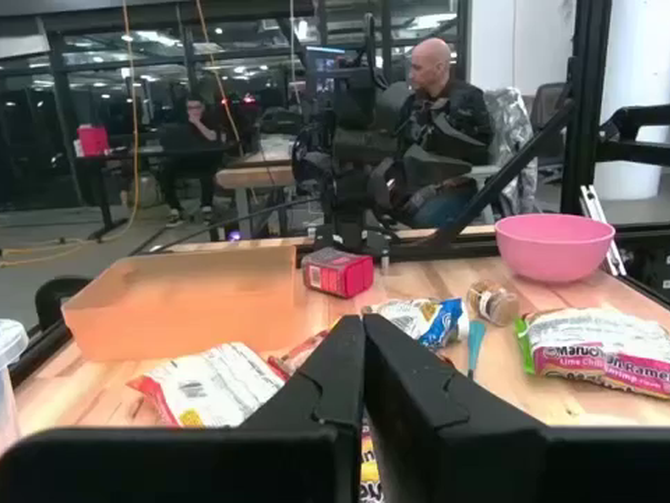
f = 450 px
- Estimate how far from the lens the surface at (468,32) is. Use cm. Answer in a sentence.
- Seen from the camera, the surface at (468,32) lies at a depth of 393.0 cm.
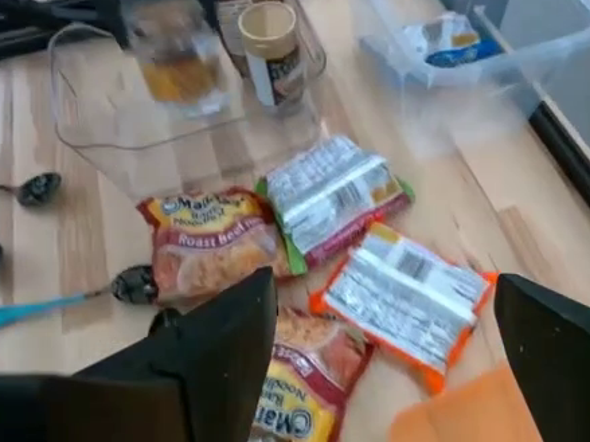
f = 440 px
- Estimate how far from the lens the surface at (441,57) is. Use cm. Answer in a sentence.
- Seen from the camera, the surface at (441,57) lies at a depth of 48.7 cm.
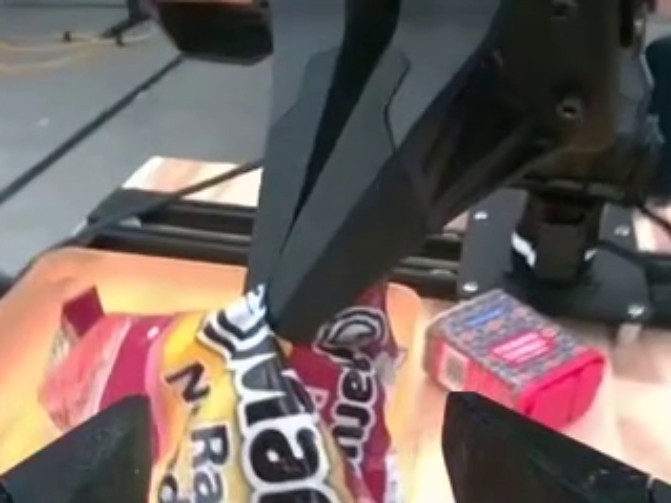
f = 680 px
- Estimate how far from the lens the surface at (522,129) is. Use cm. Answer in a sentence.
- Seen from the camera, the surface at (522,129) lies at a depth of 14.4 cm.
